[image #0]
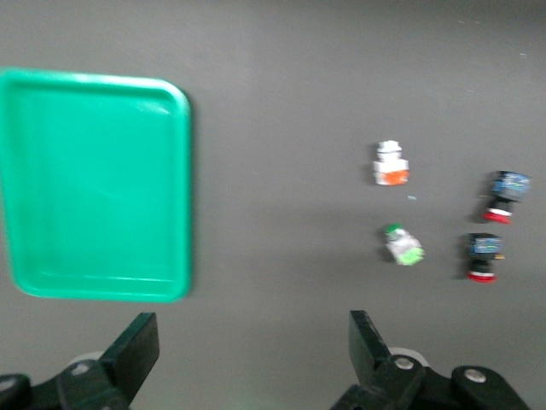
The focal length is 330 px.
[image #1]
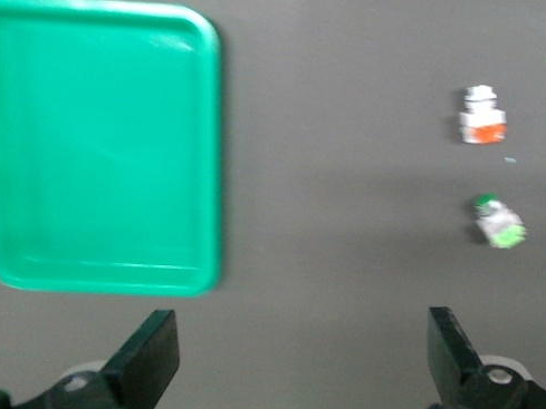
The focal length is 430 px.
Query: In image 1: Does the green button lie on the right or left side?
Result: right
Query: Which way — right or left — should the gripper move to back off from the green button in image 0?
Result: left
